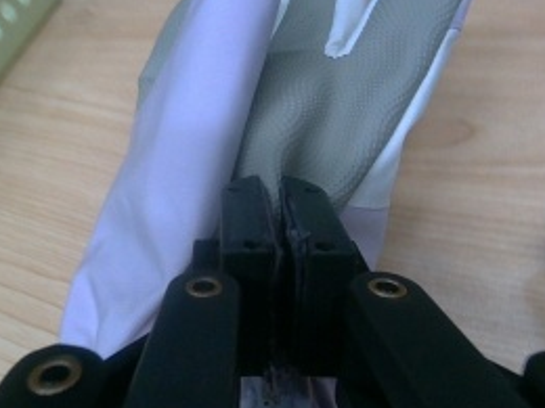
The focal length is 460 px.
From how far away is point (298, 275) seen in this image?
0.244 feet

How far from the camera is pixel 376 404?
0.068 m

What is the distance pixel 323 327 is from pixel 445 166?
0.370ft

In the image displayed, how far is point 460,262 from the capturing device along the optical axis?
0.493 ft

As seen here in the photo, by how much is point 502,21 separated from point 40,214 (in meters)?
0.213

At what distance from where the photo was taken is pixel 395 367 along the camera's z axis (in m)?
0.057

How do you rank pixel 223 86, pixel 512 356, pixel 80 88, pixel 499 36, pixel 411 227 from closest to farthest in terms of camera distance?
pixel 223 86, pixel 512 356, pixel 411 227, pixel 499 36, pixel 80 88

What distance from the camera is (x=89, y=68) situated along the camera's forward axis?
0.232 metres

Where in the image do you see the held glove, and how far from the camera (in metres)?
(183, 162), 0.094 metres

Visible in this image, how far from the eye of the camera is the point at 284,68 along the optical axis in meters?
0.106

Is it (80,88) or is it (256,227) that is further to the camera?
(80,88)

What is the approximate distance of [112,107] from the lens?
0.213m

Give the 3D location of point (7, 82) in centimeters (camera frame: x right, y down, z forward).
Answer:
(-14.8, -6.8, 23.8)

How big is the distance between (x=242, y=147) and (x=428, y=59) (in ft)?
0.170

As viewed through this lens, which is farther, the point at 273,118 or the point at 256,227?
the point at 273,118

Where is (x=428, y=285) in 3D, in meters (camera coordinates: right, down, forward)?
(0.048, 0.025, 0.148)

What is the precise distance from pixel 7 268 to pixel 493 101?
201 mm

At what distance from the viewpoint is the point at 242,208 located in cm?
8.5
